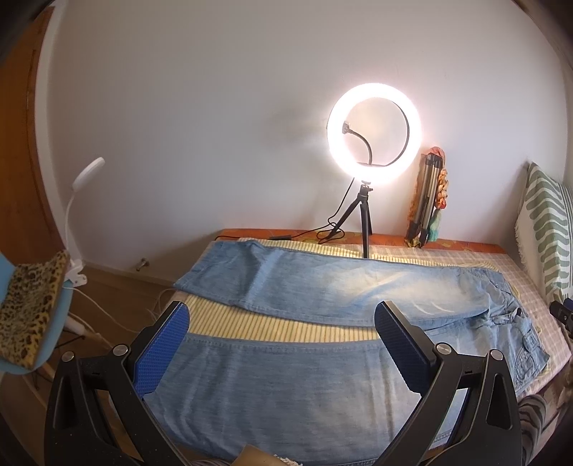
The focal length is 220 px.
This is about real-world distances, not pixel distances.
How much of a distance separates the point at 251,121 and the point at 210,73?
8.57 inches

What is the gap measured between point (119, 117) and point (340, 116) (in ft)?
2.65

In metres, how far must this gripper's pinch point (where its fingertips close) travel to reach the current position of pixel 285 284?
0.36

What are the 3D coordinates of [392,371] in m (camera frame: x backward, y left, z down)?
(-0.280, -0.179, 0.225)

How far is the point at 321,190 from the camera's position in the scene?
66.1cm

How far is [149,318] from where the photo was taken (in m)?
0.78

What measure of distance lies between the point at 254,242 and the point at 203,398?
1.487 ft

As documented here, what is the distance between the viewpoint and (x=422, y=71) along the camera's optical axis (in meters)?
0.42

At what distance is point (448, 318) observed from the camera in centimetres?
35.1

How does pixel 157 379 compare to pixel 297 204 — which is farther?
pixel 297 204

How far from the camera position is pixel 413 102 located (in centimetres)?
47.6

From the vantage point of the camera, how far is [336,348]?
335mm

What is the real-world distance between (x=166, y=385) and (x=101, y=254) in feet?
3.75

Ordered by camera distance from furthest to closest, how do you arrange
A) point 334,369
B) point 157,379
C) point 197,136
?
1. point 197,136
2. point 334,369
3. point 157,379

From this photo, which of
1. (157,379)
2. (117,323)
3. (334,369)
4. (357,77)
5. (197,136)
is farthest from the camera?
(117,323)

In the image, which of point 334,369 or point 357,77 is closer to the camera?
point 334,369

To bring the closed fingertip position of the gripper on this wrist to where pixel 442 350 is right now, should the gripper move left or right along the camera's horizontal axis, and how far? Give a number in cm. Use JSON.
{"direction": "right", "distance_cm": 6.0}

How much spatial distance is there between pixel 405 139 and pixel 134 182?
38.25 inches

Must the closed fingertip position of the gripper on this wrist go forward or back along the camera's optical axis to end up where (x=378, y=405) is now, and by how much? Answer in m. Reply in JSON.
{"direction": "forward", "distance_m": 0.101}

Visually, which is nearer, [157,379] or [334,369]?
[157,379]

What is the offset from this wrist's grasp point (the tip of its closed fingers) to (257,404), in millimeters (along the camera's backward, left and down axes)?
(-118, 38, 210)

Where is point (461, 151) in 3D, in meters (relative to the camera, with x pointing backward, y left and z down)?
(-0.507, -0.580, -0.272)

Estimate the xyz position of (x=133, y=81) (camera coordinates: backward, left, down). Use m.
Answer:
(-0.517, 0.551, -0.565)

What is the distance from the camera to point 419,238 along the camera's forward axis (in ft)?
1.97

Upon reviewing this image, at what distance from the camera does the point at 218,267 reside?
0.55 metres

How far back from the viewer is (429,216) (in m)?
0.56

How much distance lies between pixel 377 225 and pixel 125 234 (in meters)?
1.09
